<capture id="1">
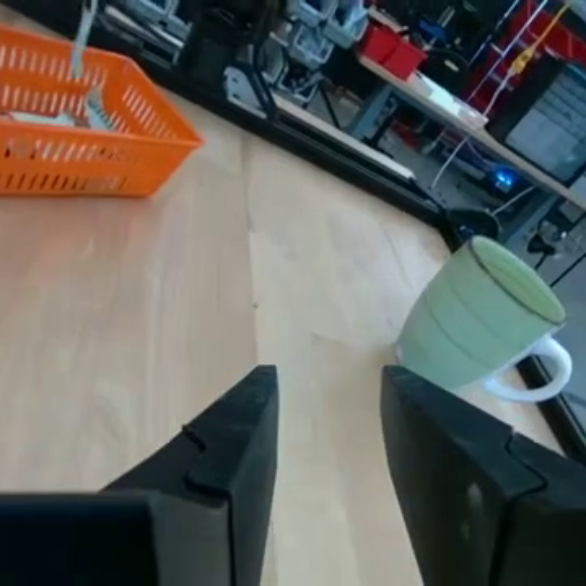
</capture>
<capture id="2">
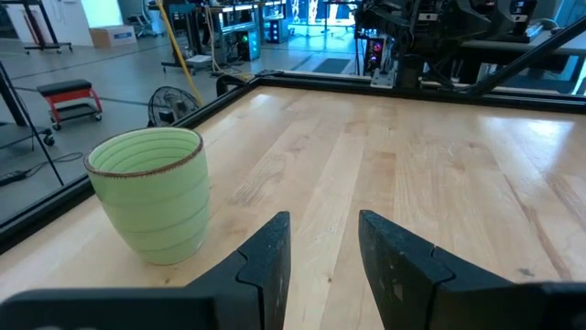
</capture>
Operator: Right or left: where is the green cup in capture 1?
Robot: right
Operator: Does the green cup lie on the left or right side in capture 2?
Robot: left
